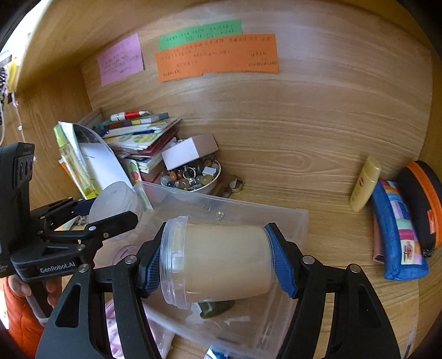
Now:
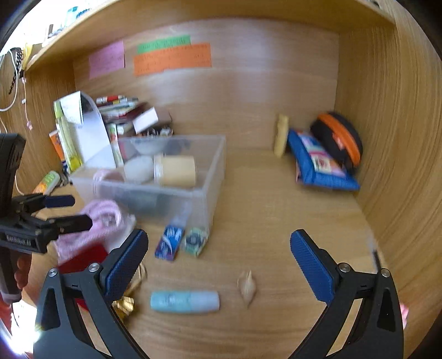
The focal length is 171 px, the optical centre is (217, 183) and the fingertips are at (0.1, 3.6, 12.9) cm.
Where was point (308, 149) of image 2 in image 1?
[398, 225]
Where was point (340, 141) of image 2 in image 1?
[433, 221]
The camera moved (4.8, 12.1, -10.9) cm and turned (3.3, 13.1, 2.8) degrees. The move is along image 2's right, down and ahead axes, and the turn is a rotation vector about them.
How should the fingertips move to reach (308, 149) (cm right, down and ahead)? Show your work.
Same point in image 1: (398, 225)
Lens distortion: too large to triangulate
Estimated depth: about 28.9 cm
Right of the camera: about 17.2 cm
Down from the camera: about -6.5 cm
Offset = (right, down, depth) - fingertips = (17.2, -6.5, 28.9) - (0.1, 3.6, 12.9) = (17.1, -10.1, 16.0) cm
Between the fingers? no
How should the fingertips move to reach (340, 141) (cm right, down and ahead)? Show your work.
Same point in image 1: (433, 221)
Lens distortion: too large to triangulate
Estimated depth: about 24.2 cm
Right of the camera: about 21.9 cm
Down from the camera: about -7.5 cm
Offset = (right, down, depth) - fingertips = (21.9, -7.5, 24.2) - (0.1, 3.6, 12.9) = (21.8, -11.1, 11.3) cm
Between the fingers? no
